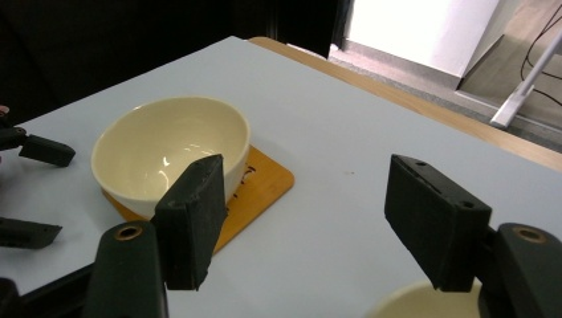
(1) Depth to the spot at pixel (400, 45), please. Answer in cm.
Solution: 172.1 centimetres
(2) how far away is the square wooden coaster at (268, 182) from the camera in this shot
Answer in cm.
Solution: 28.0 centimetres
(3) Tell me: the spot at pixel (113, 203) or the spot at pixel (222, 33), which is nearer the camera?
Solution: the spot at pixel (113, 203)
